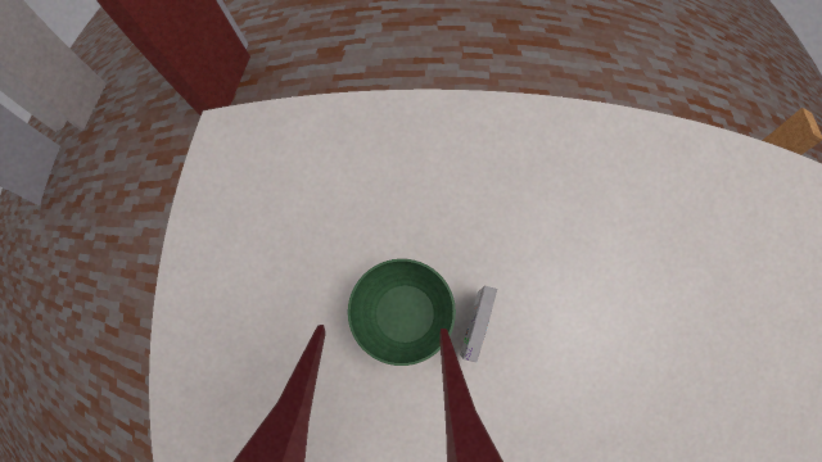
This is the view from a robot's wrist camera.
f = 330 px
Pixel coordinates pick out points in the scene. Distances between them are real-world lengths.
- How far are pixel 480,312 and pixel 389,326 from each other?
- 9.5cm
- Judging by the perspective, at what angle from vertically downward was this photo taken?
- 18°
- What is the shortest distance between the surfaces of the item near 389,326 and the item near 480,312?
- 1.6cm
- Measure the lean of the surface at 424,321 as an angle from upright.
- 88°
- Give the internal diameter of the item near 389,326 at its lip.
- 9.0cm
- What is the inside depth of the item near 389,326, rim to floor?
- 3.9cm
